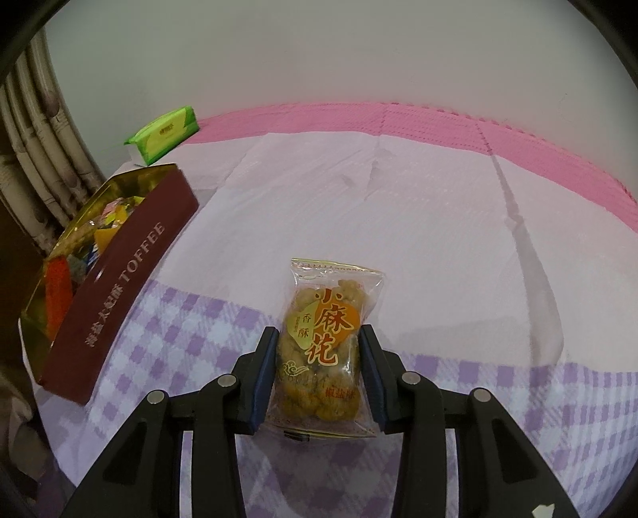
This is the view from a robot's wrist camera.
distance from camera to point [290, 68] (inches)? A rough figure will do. 13
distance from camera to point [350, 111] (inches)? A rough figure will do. 12
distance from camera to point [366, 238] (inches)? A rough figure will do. 6
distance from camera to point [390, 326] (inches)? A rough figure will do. 5
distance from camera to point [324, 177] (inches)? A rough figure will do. 8
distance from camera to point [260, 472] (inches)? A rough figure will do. 3
